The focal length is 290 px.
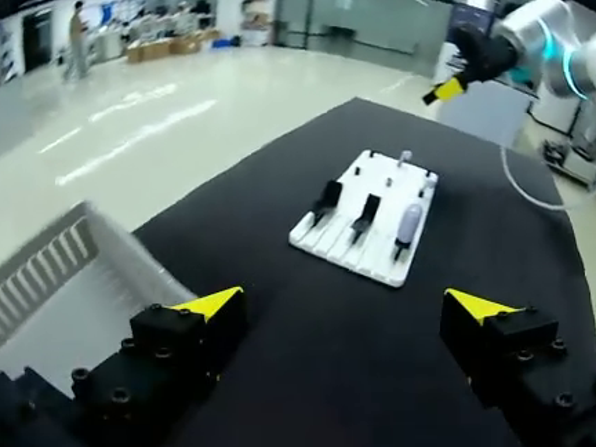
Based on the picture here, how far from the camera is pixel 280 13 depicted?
4710 millimetres

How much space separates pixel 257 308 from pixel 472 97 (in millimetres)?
2396

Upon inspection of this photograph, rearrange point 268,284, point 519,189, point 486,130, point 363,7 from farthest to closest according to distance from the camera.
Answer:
1. point 363,7
2. point 486,130
3. point 519,189
4. point 268,284

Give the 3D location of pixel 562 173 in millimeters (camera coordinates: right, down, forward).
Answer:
(2518, -411, 1912)

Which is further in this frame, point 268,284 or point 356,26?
point 356,26

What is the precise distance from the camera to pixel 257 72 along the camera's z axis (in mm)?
3678

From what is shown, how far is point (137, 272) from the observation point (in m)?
0.26

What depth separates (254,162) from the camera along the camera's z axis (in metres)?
0.53

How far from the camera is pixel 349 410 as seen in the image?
21.4cm

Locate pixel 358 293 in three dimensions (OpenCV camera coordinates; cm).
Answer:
(6.5, 7.9, 31.6)

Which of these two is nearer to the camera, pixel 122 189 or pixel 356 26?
pixel 122 189

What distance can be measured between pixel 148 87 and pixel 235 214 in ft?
12.89

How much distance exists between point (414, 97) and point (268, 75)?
1.97 m

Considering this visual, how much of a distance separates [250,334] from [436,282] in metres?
0.23

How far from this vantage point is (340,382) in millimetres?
236

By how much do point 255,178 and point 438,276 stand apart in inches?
12.75

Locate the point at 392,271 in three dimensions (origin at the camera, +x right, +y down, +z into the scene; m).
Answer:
(0.111, 0.059, 0.334)

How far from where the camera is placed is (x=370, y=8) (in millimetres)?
3985

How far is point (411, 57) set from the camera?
4064mm

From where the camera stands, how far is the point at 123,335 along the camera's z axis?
0.26m

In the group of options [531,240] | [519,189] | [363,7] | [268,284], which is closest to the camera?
[268,284]

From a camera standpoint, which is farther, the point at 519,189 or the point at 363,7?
the point at 363,7

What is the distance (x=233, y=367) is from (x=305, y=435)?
89 mm
